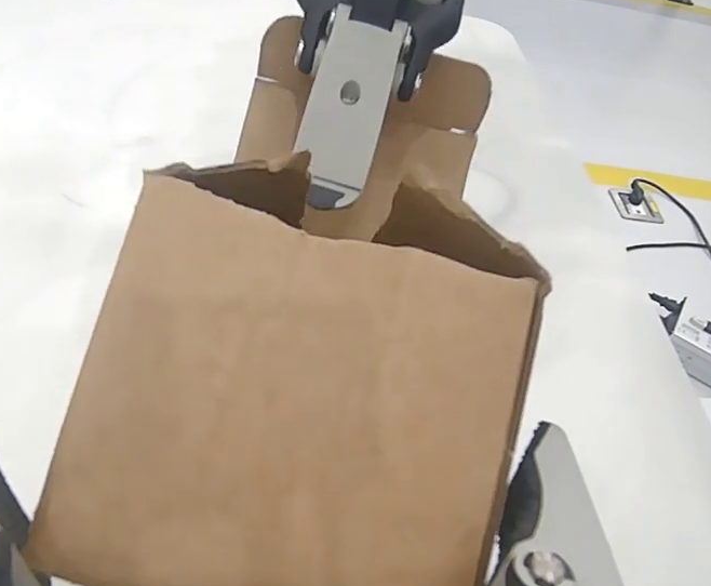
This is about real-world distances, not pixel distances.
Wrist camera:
As the crow flies, pixel 14,313 to pixel 92,116 is 158 mm.
Pixel 14,313 has a depth from the camera of 198 mm.
The camera's distance to pixel 92,116 comes out to 309 mm.
